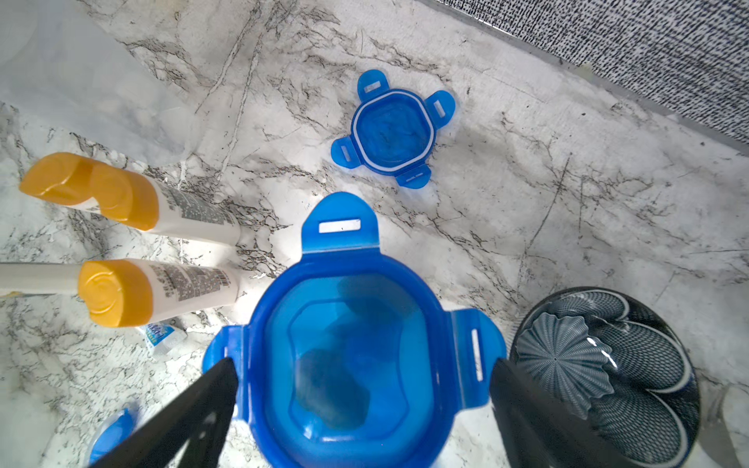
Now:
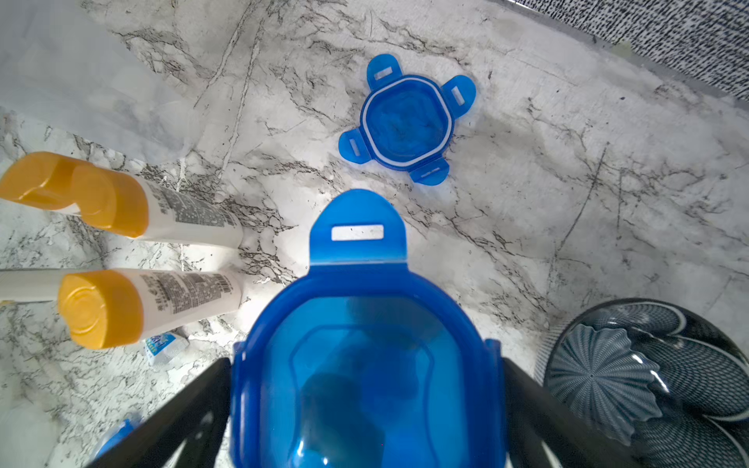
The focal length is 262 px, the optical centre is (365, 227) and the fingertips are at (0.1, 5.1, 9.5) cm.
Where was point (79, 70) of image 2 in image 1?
[85, 76]
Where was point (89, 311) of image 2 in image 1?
[107, 293]
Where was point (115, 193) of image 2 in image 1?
[131, 190]
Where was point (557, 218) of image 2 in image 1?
[526, 219]
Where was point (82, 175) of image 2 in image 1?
[101, 173]
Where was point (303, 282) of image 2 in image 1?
[298, 267]
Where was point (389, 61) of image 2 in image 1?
[378, 76]
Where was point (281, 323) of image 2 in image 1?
[281, 299]
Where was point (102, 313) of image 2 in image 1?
[119, 295]
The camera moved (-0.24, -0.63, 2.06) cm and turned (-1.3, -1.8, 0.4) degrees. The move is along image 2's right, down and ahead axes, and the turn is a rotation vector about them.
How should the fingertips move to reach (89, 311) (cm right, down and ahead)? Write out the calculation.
Same point in image 1: (107, 293)
Lens distortion: small
With the camera's turn undone = (107, 293) rotated by (1.3, 1.8, -0.4) degrees = (124, 287)
Shift in x = 124 - 89 = 35 px
Pixels from centre = 124 - 365 = -241 px
Depth = (focal length × move right - pixels from centre × move ahead) / shift = (262 × (-0.24) - (-241) × 2.06) / 35 = (-62.88 - (-496.46)) / 35 = 433.58 / 35 = 12.4 cm
Right of the camera ≈ -13.1 cm
Down from the camera ≈ 3.7 cm
From the fingertips = (right, down, depth) - fingertips = (-13.1, 3.7, 12.4) - (0.1, 5.1, 9.5) = (-13.2, -1.4, 2.9) cm
Would closing now pinch that exact spot? no
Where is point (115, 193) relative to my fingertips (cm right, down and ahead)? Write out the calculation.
Same point in image 1: (131, 190)
Lens distortion: small
With the camera's turn undone = (131, 190) rotated by (1.3, 1.8, -0.4) degrees = (144, 187)
Shift in x = 144 - 115 = 29 px
Pixels from centre = 144 - 365 = -221 px
Depth = (focal length × move right - pixels from centre × move ahead) / shift = (262 × (-0.24) - (-221) × 2.06) / 29 = (-62.88 - (-455.26)) / 29 = 392.38 / 29 = 13.5 cm
Right of the camera ≈ -12.9 cm
Down from the camera ≈ -1.6 cm
From the fingertips = (right, down, depth) - fingertips = (-12.9, -1.6, 13.5) - (0.1, 5.1, 9.5) = (-13.0, -6.7, 4.0) cm
Would closing now pinch that exact spot? no
